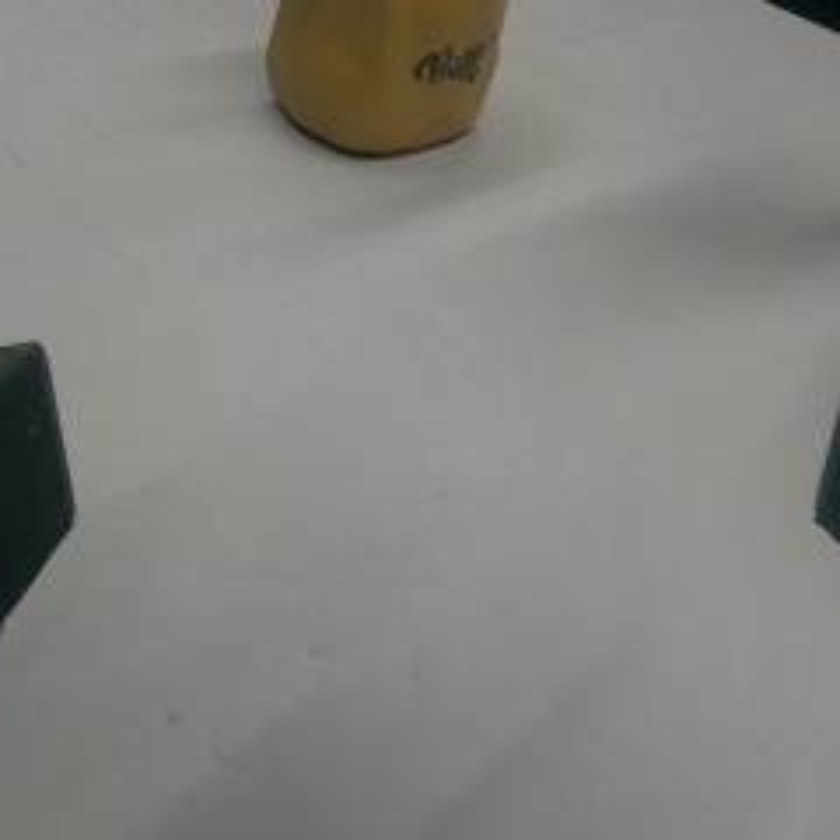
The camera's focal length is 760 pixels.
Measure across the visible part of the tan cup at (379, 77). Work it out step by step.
Actual size ~ 7.8 cm
Edge pixels: (271, 77), (488, 77)
Apparent size = 488 - 271 = 217 px
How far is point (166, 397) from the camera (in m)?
0.176
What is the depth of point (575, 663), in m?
0.148
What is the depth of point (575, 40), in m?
0.401
